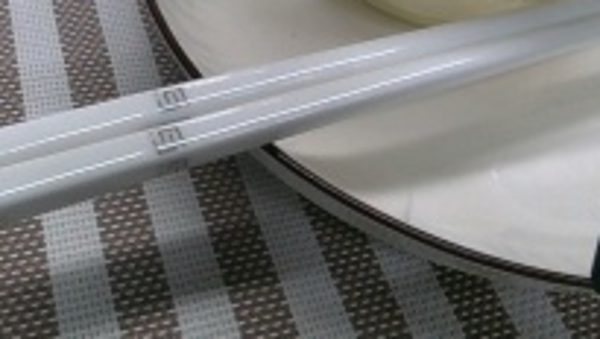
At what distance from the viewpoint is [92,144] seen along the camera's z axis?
98 millimetres

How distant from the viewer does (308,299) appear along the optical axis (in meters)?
0.13

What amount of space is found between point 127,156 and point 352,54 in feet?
0.15

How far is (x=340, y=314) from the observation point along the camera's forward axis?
0.428 ft

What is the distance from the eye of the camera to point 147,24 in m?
0.17

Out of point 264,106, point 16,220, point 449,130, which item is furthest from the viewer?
point 449,130

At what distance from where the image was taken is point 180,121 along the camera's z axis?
103 mm

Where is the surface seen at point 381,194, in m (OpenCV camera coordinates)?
(0.017, 0.005, 0.138)

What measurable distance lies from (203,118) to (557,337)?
0.290 feet

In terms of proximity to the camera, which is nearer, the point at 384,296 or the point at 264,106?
the point at 264,106

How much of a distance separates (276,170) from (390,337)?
0.04 metres

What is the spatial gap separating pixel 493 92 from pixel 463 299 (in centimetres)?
5.8

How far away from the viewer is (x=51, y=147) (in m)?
0.10

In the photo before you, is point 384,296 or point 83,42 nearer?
point 384,296

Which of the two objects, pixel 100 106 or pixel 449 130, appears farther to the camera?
pixel 449 130

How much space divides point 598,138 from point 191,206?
4.04 inches

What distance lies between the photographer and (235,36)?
0.16 metres

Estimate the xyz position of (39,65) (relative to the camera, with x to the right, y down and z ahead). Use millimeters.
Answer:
(-65, -26, 151)

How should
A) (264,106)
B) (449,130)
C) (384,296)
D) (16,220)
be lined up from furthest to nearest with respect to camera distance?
1. (449,130)
2. (384,296)
3. (264,106)
4. (16,220)

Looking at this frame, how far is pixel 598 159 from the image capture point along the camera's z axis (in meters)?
0.16

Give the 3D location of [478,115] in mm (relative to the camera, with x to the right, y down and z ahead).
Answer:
(44, -13, 162)

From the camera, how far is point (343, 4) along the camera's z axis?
0.574 ft

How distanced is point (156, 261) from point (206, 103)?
41mm
